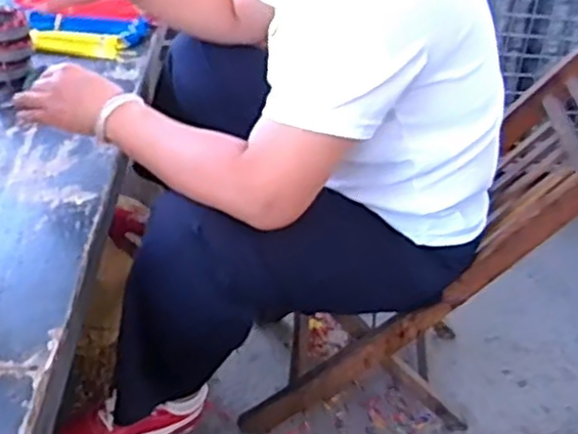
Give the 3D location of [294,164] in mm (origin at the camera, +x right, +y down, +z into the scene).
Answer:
(8, -55, 776)

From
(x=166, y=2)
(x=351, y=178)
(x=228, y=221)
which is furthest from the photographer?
(x=166, y=2)

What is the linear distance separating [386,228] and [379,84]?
267mm

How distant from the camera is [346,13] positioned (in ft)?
2.825

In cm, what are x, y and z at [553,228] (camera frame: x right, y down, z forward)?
(38.3, 1.8, 101.1)

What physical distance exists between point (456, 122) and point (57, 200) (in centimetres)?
51.8

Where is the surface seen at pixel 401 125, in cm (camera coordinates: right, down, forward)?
(14.2, -11.2, 89.6)

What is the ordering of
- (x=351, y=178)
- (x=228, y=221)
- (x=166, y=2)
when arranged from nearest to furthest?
(x=228, y=221), (x=351, y=178), (x=166, y=2)

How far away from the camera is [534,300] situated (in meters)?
1.572

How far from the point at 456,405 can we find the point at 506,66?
847 mm

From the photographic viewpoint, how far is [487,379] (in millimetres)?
1404

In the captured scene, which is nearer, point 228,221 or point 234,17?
point 228,221

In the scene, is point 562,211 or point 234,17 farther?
point 234,17

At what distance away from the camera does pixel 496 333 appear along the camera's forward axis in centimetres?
149.6

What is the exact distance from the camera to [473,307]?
5.040 ft

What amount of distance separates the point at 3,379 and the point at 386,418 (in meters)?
0.828

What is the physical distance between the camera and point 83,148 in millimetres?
1020

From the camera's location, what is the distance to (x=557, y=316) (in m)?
1.540

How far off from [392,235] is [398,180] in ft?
0.282

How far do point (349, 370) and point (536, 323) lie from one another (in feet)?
1.813

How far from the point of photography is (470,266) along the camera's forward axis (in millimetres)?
1061

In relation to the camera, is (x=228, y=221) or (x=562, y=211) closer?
(x=228, y=221)

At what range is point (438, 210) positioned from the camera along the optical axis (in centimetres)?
98.2
